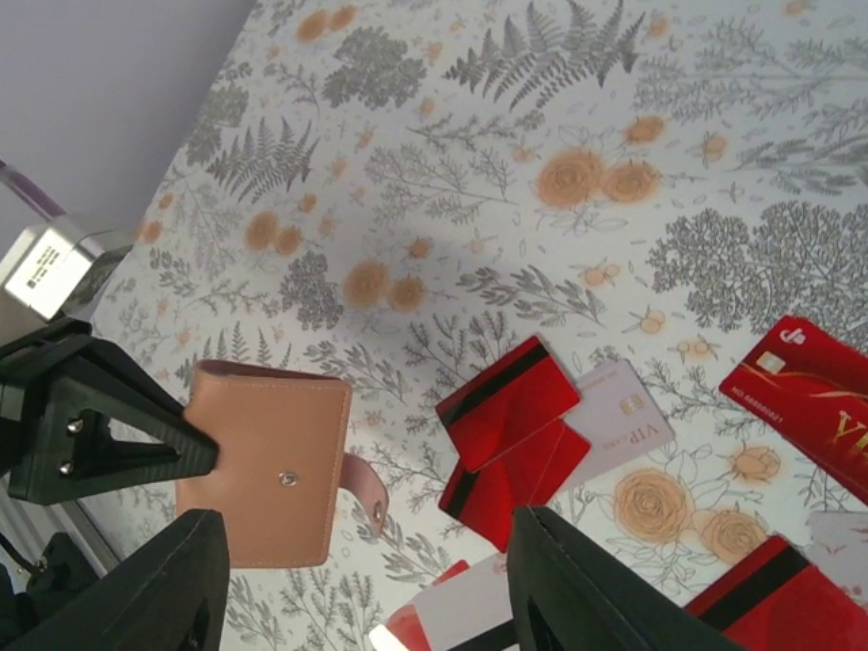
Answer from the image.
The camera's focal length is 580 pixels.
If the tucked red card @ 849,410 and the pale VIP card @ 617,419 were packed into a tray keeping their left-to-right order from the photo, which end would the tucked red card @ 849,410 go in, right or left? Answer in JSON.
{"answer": "right"}
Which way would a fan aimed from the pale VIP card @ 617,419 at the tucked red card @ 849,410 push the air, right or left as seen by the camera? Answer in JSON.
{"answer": "right"}
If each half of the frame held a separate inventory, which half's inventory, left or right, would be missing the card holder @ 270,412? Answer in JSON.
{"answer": "right"}
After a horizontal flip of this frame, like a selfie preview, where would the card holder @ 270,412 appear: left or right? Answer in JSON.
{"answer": "right"}
